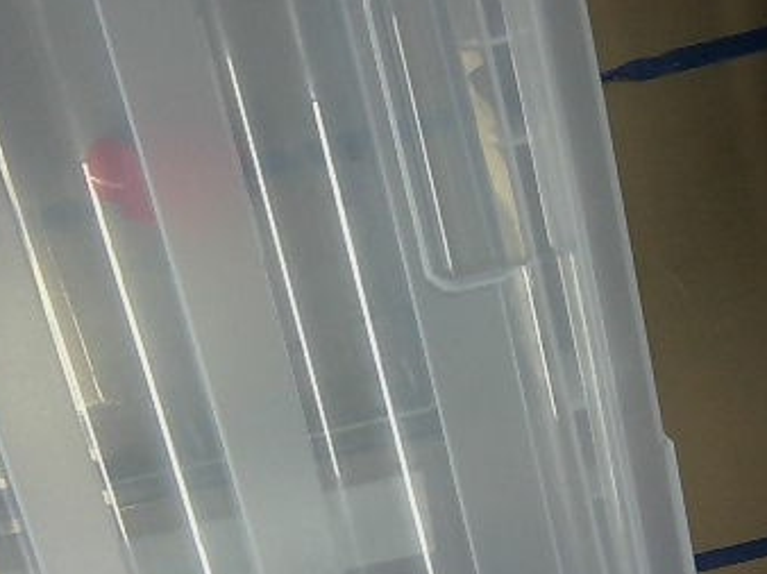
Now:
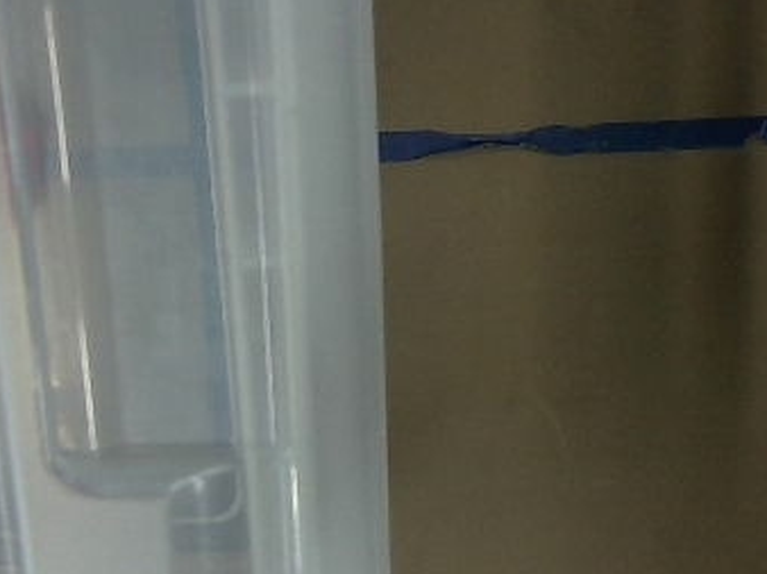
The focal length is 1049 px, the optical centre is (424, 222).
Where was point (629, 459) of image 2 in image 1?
[740, 301]
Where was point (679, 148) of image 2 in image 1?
[732, 57]
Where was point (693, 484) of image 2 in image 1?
out of view
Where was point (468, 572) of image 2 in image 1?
hidden
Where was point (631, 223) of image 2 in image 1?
[708, 120]
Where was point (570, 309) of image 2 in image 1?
[674, 195]
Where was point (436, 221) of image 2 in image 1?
hidden
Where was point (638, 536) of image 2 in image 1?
[759, 360]
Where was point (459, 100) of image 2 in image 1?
hidden
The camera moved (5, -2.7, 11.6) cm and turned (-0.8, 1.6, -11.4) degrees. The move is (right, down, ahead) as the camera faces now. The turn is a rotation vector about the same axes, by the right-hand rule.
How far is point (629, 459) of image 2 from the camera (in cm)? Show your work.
Same point in image 1: (740, 301)
Lens distortion: small
Corrected for the turn = (740, 301) rotated by (0.8, -1.6, 11.4) degrees = (688, 343)
Parallax in y = 343 - 459 = -116 px
Pixels from centre = 343 - 222 = 121 px
Depth = (focal length * move down - pixels from centre * move ahead) / parallax = (1049 * (-2.7) - 121 * 11.6) / (-116) = (-2832.3 - 1403.6) / (-116) = -4235.9 / (-116) = 36.5 cm
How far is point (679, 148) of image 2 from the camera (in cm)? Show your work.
Same point in image 1: (732, 57)
Lens distortion: small
Corrected for the turn = (732, 57) rotated by (0.8, -1.6, 11.4) degrees = (729, 104)
Parallax in x = 729 - 679 = 50 px
Pixels from centre = 729 - 424 = 305 px
Depth = (focal length * move right - pixels from centre * move ahead) / parallax = (1049 * 5 - 305 * 11.6) / 50 = (5245 - 3538) / 50 = 1707 / 50 = 34.1 cm
